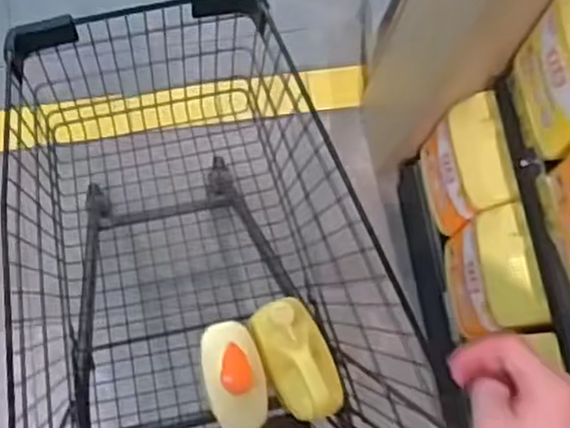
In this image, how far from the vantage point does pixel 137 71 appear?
0.987m

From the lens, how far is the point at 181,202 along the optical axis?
1.077 m

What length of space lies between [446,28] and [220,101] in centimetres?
37.5

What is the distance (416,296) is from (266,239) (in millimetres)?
509

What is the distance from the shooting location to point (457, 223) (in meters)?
1.336

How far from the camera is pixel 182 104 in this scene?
3.548 feet

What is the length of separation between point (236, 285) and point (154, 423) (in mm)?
232

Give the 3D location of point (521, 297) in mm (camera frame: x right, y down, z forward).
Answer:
(351, 129, 1140)

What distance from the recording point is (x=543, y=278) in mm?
1095

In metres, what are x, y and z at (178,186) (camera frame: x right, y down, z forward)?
(-0.163, -0.041, 1.081)

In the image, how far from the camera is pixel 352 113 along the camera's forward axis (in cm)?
159.8

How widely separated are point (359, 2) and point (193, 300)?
840 millimetres

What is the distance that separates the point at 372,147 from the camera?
1566 mm

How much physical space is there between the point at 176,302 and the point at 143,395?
0.463 ft

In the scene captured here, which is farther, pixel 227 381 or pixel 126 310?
pixel 126 310

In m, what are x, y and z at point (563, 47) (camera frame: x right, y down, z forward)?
(0.348, -0.210, 0.986)

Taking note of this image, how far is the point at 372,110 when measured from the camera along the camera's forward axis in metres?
1.549

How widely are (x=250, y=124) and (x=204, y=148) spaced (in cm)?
7.7

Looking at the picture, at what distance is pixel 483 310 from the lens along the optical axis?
1.213 m

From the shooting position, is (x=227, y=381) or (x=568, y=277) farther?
(x=568, y=277)

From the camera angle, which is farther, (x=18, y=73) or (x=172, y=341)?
(x=172, y=341)
